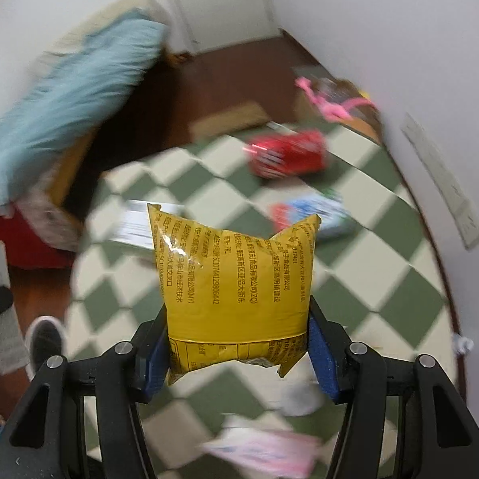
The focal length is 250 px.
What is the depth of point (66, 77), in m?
1.062
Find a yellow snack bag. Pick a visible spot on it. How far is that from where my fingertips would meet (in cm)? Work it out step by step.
Where the fingertips would meet: at (242, 304), depth ≈ 12.9 cm
Yellow snack bag: at (236, 292), depth ≈ 8.7 cm
Ahead = object depth − fingertip depth = 8.7 − 12.9 = -4.2 cm
Right of the fingertips ≈ -0.2 cm
Down from the fingertips ≈ -1.6 cm
Total distance = √(ahead² + right² + down²) = √((-4.2)² + (-0.2)² + (-1.6)²) = 4.5 cm
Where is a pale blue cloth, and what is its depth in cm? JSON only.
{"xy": [89, 84], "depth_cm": 75.7}
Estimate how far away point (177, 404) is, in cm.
23.9
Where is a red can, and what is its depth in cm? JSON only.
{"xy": [301, 152], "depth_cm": 30.8}
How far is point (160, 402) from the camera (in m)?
0.243
